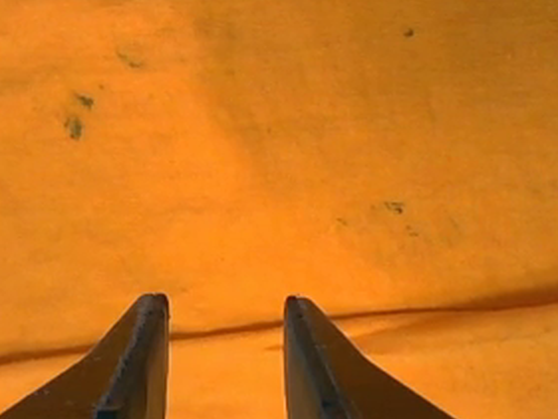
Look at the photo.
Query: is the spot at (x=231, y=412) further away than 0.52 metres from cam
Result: no
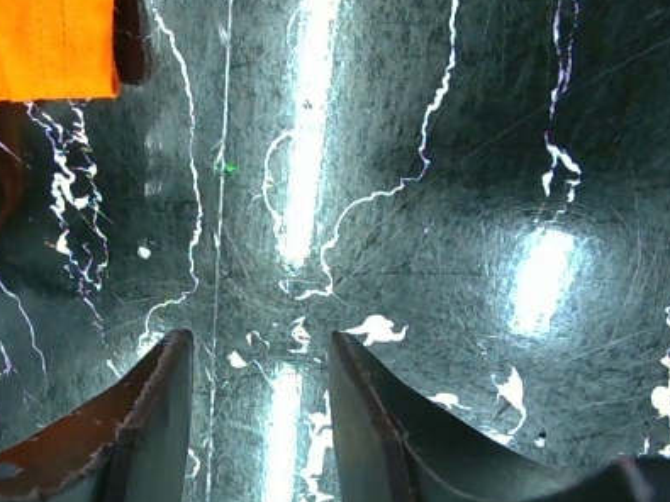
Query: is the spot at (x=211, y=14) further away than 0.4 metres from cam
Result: no
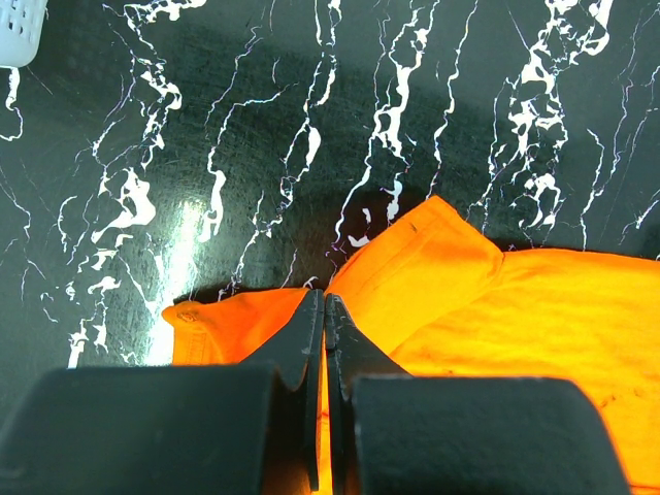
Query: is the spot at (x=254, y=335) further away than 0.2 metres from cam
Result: yes
